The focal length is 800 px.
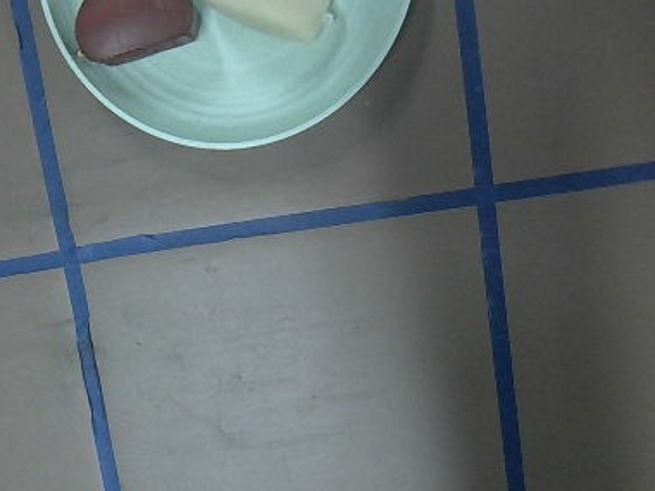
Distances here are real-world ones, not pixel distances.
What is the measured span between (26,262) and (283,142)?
168 mm

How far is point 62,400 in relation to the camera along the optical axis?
18.52 inches

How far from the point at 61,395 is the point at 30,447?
4.0cm

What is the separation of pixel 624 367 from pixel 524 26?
19.6cm

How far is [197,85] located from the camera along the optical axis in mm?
443

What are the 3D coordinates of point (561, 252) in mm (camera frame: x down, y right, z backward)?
(4, 128, -455)

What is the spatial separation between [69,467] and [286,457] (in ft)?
0.444

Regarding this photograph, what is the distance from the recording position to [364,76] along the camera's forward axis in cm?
41.9

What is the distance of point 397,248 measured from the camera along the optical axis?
456 millimetres

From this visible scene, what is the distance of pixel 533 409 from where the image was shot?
0.466m

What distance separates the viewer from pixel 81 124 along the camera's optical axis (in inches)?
17.71

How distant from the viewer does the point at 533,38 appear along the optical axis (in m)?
0.441

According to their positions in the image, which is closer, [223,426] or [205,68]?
[205,68]

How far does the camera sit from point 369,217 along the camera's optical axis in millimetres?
454

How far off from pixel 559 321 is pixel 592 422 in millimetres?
63

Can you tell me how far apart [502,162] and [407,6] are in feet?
0.328

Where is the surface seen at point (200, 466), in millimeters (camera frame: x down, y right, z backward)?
(134, -77, -474)

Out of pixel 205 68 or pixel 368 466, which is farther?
pixel 368 466

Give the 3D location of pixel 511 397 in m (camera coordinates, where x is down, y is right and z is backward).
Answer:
(0.087, 0.105, -0.465)

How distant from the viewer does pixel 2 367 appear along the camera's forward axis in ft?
1.536
